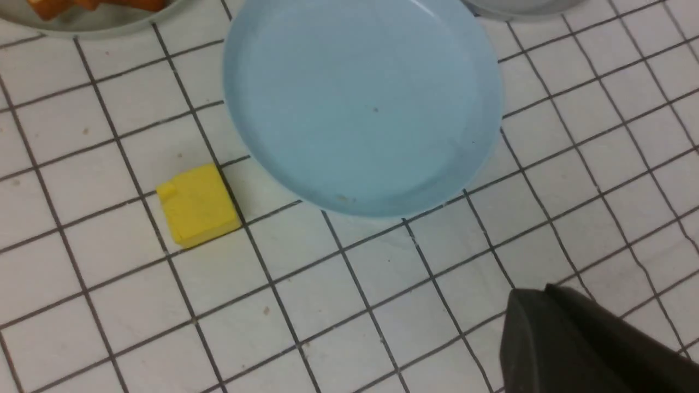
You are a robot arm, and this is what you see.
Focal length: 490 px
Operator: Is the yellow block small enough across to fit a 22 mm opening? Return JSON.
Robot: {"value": false}
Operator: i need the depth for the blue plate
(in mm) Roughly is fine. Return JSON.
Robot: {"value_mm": 348}
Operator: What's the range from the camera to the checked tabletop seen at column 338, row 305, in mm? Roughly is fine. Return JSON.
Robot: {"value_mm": 312}
